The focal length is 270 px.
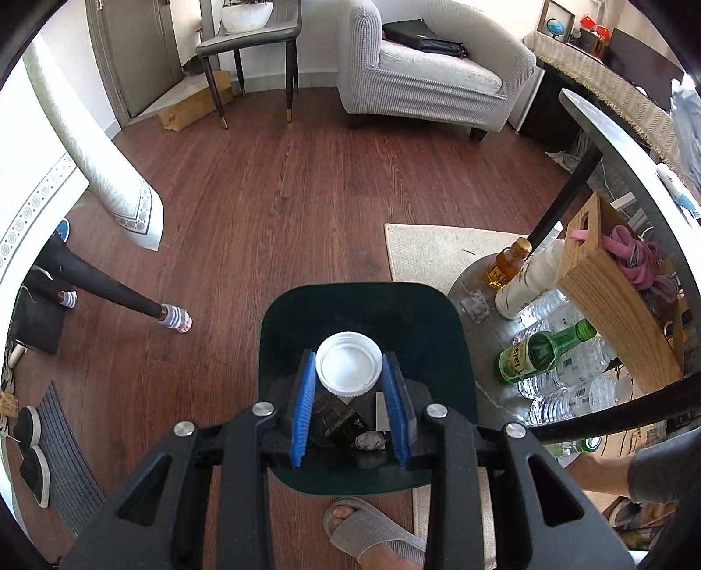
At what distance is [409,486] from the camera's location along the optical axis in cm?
20.0

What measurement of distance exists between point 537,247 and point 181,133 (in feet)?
4.798

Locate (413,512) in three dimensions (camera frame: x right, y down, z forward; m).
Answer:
(0.130, 0.445, 0.390)

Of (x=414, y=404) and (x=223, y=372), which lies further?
(x=223, y=372)

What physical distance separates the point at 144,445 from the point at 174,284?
0.416 meters

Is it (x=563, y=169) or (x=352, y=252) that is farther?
(x=563, y=169)

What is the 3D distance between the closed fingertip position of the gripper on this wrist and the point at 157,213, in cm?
31.7

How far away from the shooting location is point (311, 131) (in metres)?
0.927

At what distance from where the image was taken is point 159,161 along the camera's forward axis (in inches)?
33.61

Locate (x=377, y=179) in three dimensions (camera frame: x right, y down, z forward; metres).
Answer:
(0.091, -0.350, 0.798)

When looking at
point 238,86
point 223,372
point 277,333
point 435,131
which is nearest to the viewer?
point 277,333

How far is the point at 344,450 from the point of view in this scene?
1.414 feet

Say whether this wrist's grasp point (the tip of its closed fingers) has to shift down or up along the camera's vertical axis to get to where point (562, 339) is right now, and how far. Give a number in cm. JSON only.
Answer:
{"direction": "down", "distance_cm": 3.1}

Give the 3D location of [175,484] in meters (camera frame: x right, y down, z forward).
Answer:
(-0.041, 0.046, 0.041)

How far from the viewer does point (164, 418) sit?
443mm

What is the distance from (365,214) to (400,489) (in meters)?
0.659

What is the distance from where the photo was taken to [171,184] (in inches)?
30.52

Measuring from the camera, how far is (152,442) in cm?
41.2

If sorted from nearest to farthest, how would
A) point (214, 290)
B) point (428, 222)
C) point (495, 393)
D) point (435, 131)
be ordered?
point (495, 393), point (214, 290), point (428, 222), point (435, 131)

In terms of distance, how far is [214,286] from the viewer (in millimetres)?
599

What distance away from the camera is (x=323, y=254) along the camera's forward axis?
2.150ft

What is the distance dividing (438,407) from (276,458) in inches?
2.07

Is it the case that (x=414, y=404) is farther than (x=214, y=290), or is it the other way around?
(x=214, y=290)

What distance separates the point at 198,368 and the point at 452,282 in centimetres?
62.9

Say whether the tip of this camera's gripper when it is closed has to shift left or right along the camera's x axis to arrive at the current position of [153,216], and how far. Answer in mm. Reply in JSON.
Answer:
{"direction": "left", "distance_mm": 250}

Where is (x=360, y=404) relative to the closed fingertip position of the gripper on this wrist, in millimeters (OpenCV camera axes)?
(23, 185, 353)

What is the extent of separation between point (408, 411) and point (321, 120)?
1.186m
